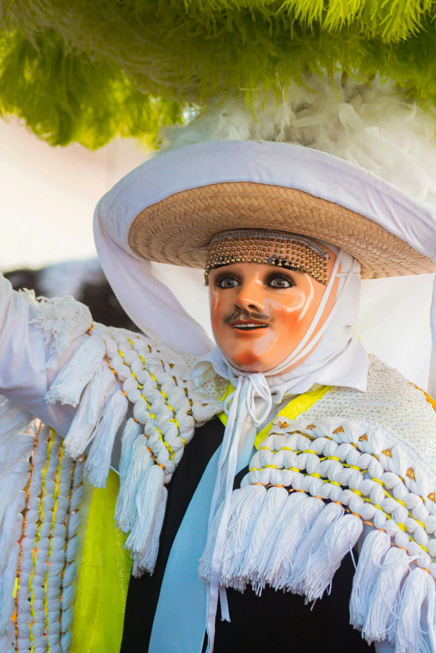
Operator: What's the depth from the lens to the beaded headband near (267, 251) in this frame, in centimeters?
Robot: 131.7 centimeters.
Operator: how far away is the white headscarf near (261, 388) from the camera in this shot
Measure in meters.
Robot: 1.301 meters.
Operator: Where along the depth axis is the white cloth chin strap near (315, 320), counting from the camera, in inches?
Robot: 52.0 inches.
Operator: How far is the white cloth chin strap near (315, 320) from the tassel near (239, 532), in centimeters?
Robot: 31.7 centimeters.
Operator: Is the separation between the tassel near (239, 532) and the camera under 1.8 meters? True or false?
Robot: True.
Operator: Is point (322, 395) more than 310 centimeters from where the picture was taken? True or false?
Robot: False.
